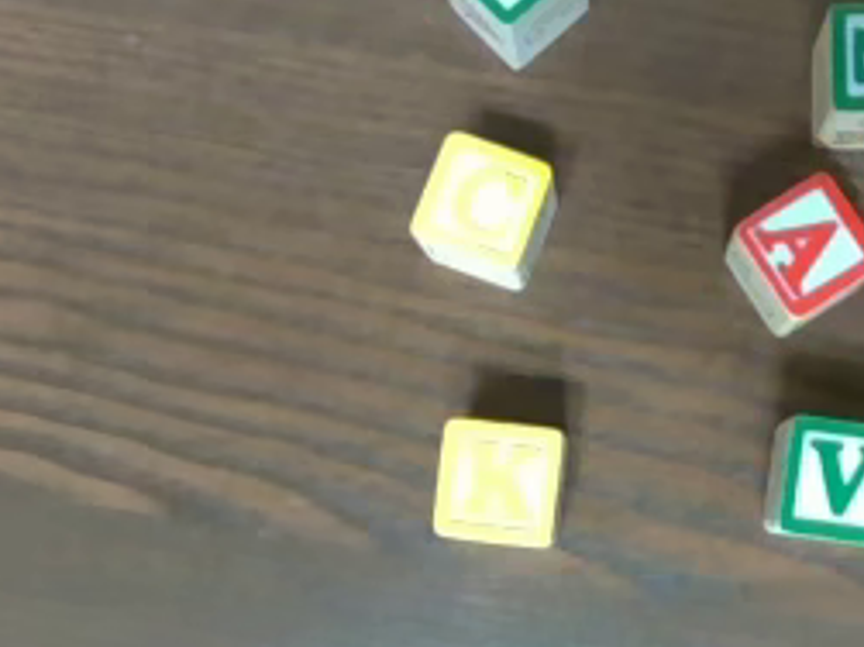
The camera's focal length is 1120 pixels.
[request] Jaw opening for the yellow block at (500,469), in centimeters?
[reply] 3.0 centimeters
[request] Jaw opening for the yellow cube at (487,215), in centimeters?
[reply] 3.2 centimeters
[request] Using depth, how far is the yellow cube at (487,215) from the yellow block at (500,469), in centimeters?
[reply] 6.6 centimeters
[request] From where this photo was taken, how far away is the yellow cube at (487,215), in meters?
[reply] 0.289 meters
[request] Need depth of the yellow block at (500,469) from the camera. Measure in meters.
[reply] 0.283 meters
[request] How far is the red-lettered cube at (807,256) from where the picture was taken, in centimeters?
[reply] 28.7 centimeters
